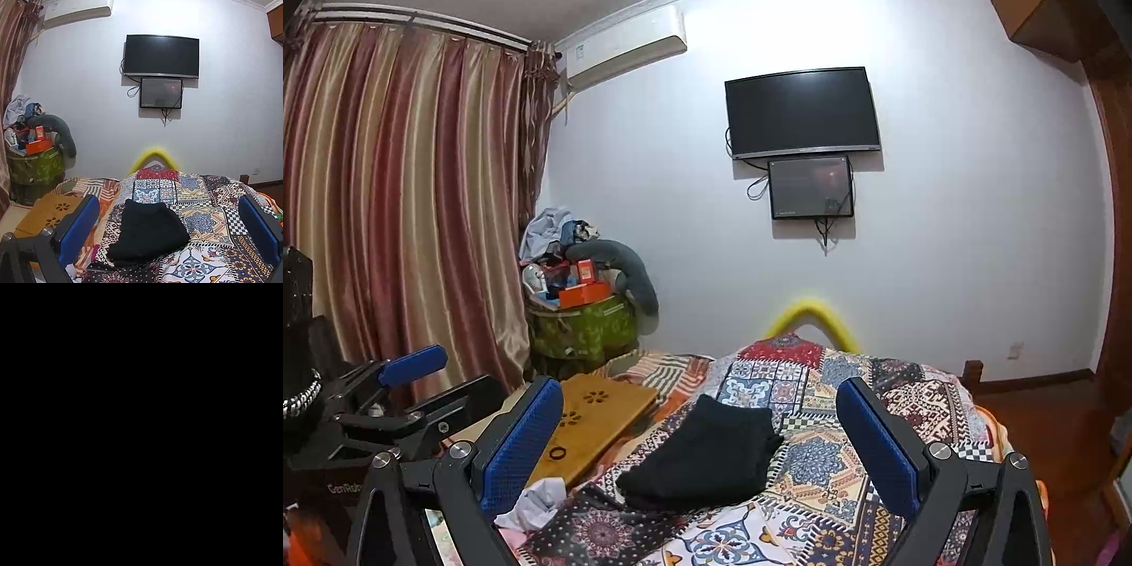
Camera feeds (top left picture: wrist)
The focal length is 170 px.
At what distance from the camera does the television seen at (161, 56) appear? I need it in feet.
4.7 feet.
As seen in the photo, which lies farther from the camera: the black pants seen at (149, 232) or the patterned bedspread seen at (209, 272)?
The black pants, by depth.
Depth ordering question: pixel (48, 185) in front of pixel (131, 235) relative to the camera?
no
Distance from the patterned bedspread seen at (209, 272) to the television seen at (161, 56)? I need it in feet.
roughly 5.3 feet
